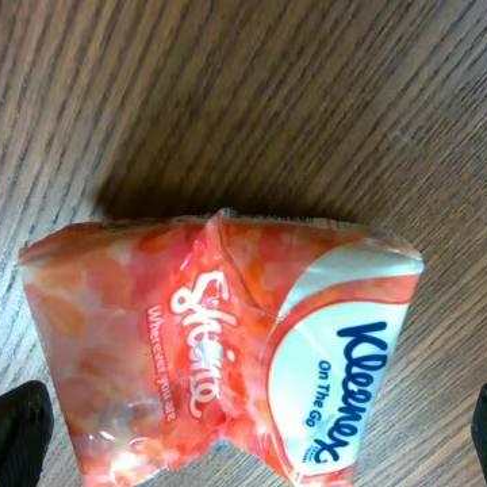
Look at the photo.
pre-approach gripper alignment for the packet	left: 1cm, up: 2cm
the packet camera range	8cm
